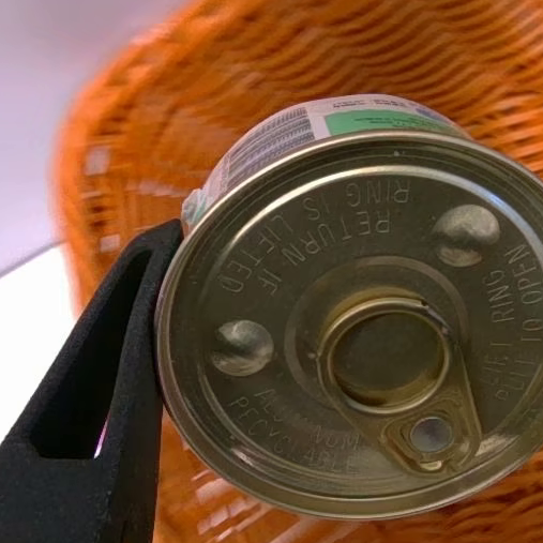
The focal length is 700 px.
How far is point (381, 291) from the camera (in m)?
0.100
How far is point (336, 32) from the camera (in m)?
0.203
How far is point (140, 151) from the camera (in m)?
0.218
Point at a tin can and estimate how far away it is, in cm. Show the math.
Location: (378, 305)
Edges: (255, 495), (480, 146)
Size in the image = √((480 - 255)² + (495 - 146)²) = 415 px
True size ≈ 6.4 cm
Depth = focal length · true size / size in the image = 700 · 6.4 / 415 = 10.8 cm
